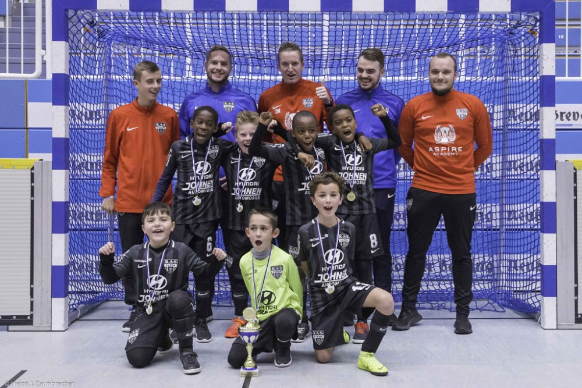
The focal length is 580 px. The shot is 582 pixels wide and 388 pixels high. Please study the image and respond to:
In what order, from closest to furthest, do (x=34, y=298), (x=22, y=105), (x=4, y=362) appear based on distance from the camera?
(x=4, y=362) → (x=34, y=298) → (x=22, y=105)

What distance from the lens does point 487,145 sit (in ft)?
13.2

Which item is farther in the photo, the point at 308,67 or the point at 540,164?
the point at 308,67

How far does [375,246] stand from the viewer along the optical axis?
148 inches

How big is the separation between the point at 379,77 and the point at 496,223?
83.0 inches

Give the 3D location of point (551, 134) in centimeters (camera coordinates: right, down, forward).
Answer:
(177, -40, 396)

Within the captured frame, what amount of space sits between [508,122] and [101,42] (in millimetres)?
3345

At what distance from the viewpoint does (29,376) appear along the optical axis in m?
3.00

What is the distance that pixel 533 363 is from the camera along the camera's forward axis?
127 inches

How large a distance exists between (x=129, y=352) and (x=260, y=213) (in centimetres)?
105

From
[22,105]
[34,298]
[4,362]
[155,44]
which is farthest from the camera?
[22,105]

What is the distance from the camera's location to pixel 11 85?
596 cm

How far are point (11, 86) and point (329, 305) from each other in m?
4.39

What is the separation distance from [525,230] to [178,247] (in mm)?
2914

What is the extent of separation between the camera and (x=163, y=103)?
543cm

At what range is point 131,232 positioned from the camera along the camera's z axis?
13.1 ft

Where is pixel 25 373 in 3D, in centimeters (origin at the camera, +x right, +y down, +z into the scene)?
(-139, 94, 304)

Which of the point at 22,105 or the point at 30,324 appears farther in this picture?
the point at 22,105

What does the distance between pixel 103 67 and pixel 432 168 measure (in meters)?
2.79

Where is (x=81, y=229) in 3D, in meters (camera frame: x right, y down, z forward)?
(-1.61, 0.27, 4.47)

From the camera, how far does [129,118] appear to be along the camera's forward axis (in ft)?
13.2

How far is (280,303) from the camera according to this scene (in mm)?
3320

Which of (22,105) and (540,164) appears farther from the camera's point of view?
(22,105)
